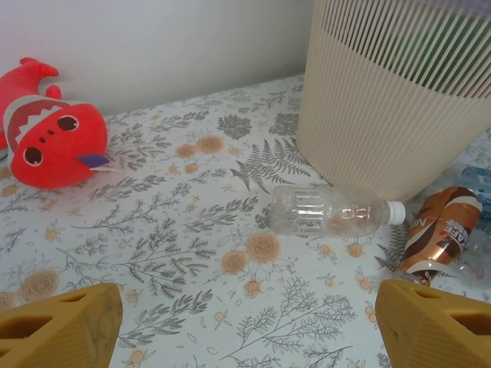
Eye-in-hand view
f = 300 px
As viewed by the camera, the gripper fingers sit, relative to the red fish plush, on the right.
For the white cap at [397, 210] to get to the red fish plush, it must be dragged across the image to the left.
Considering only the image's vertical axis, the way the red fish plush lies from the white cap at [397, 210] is up.
